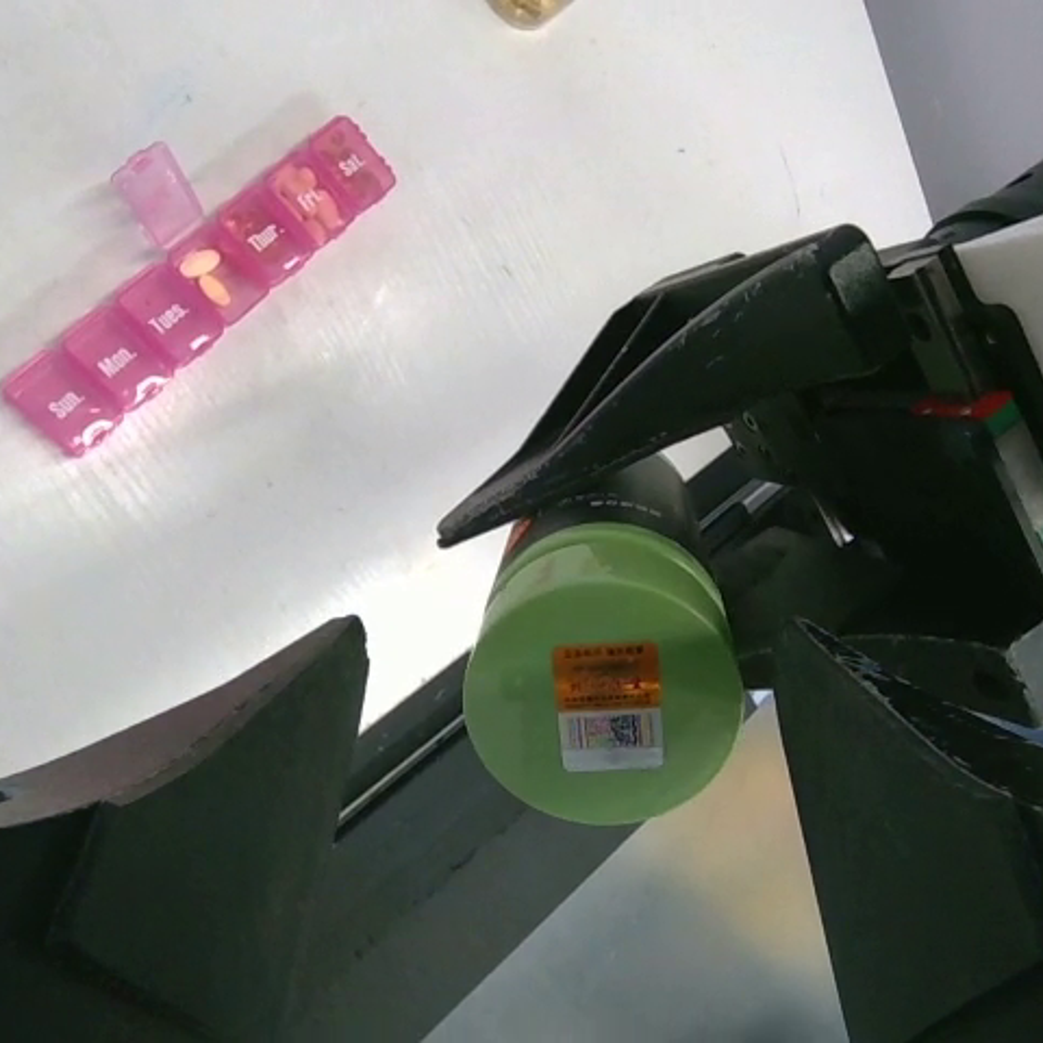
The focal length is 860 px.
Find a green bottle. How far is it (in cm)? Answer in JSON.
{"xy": [602, 679], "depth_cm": 14.9}
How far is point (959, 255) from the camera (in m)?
0.143
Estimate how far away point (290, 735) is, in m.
0.110
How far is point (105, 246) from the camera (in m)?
0.365
